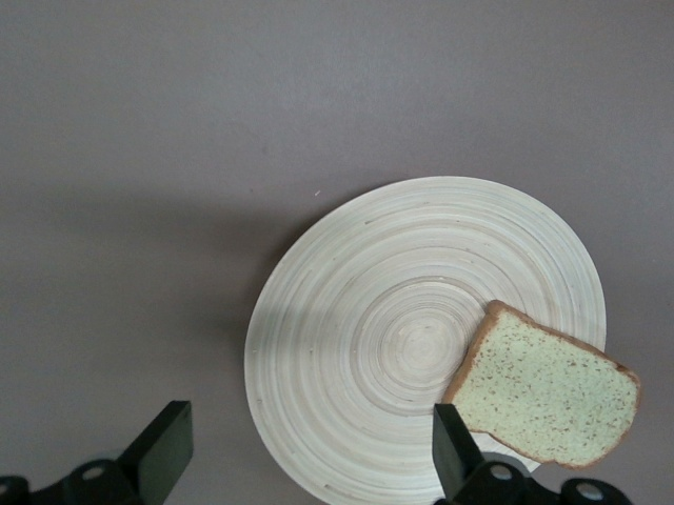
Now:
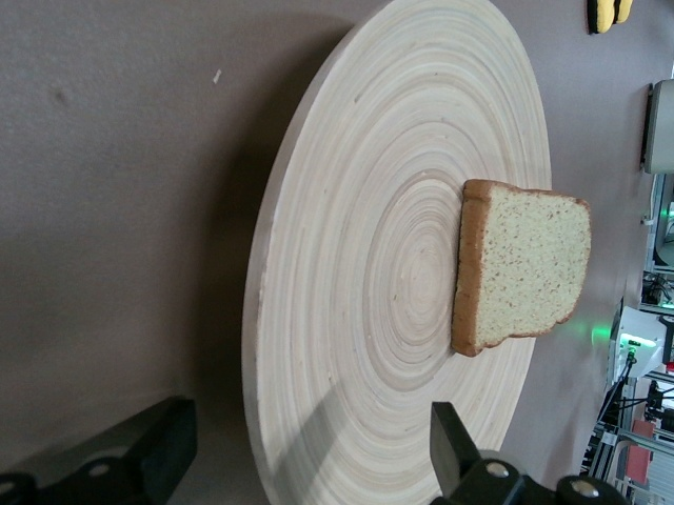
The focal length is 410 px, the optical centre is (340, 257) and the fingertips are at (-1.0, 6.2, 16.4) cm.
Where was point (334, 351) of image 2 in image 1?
[320, 341]
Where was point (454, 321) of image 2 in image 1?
[446, 392]
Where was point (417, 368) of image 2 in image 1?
[393, 400]
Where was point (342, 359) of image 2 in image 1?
[325, 349]
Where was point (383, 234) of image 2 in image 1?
[388, 299]
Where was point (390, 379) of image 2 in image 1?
[364, 388]
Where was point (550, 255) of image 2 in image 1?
[561, 396]
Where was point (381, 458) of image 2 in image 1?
[343, 434]
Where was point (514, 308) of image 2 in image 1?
[499, 414]
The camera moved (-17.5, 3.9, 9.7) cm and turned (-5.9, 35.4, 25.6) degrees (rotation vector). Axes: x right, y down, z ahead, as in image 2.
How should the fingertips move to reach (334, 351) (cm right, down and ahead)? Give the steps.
In image 1: (320, 341)
Lens distortion: small
Corrected for the turn = (320, 341) rotated by (5.9, -35.4, -25.6) degrees = (75, 377)
Disparity in x = 75 - 334 = -259 px
Pixels from centre = 75 - 340 = -265 px
Depth = (focal length * move right - pixels from centre * move ahead) / disparity = (410 * (-17.5) - (-265) * 9.7) / (-259) = (-7175 - (-2570.5)) / (-259) = -4604.5 / (-259) = 17.8 cm
Right of the camera = (x - centre x) * depth / focal length = (334 - 340) * 17.8 / 410 = -0.3 cm
Down from the camera = (y - centre y) * depth / focal length = (351 - 257) * 17.8 / 410 = 4.1 cm
From the fingertips = (right, down, depth) - fingertips = (-0.3, 4.1, 17.8) - (-1.0, 6.2, 16.4) = (0.7, -2.1, 1.4) cm
If I closed now, would that point be between the fingertips? no
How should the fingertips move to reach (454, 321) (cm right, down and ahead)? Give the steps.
In image 1: (446, 392)
Lens distortion: small
Corrected for the turn = (446, 392) rotated by (5.9, -35.4, -25.6) degrees = (232, 346)
Disparity in x = 232 - 454 = -222 px
Pixels from centre = 232 - 340 = -108 px
Depth = (focal length * move right - pixels from centre * move ahead) / disparity = (410 * (-17.5) - (-108) * 9.7) / (-222) = (-7175 - (-1047.6)) / (-222) = -6127.4 / (-222) = 27.6 cm
Right of the camera = (x - centre x) * depth / focal length = (454 - 340) * 27.6 / 410 = 7.7 cm
Down from the camera = (y - centre y) * depth / focal length = (321 - 257) * 27.6 / 410 = 4.3 cm
From the fingertips = (right, down, depth) - fingertips = (7.7, 4.3, 27.6) - (-1.0, 6.2, 16.4) = (8.7, -1.9, 11.2) cm
If I closed now, would that point be between the fingertips? no
